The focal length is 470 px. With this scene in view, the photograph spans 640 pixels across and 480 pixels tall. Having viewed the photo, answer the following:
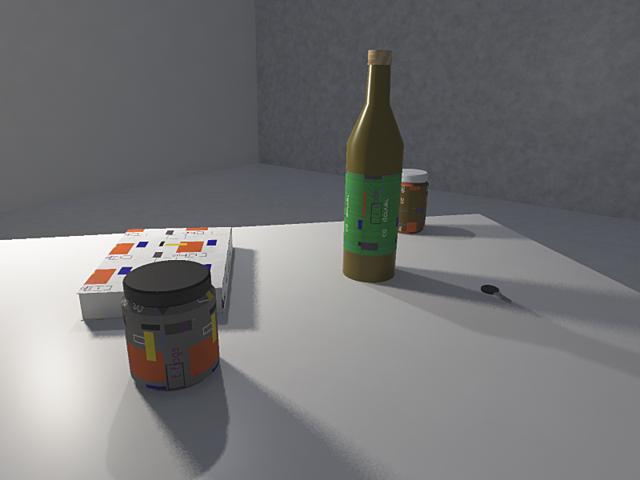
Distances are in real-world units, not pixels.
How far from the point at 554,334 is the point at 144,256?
519mm

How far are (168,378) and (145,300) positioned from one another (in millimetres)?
75

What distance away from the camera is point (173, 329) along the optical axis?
0.40 m

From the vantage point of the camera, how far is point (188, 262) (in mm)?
455

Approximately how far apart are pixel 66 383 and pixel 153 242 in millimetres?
292

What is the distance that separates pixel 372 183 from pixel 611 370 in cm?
33.1

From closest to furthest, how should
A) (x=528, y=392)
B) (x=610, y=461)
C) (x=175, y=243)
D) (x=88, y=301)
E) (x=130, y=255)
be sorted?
(x=610, y=461) < (x=528, y=392) < (x=88, y=301) < (x=130, y=255) < (x=175, y=243)

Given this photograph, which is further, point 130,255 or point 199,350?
point 130,255

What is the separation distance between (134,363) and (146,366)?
0.049 ft

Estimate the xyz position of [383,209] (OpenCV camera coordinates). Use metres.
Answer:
(0.084, -0.041, 0.624)

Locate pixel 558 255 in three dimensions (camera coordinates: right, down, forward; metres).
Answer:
(0.389, 0.025, 0.771)

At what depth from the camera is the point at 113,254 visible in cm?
65.0

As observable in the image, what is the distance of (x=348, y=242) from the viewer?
0.66 m

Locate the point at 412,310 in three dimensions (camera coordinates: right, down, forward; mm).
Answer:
(113, 87, 580)

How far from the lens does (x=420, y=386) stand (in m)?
0.44

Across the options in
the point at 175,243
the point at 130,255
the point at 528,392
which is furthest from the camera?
the point at 175,243

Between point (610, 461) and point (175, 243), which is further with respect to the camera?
point (175, 243)

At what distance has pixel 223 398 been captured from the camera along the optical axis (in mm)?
416

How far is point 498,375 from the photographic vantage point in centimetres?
45.5

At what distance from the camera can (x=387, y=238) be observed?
641mm

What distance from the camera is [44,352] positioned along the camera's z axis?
48.1 centimetres

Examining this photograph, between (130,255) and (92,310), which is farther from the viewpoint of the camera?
(130,255)

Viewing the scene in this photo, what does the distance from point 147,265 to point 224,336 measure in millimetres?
122
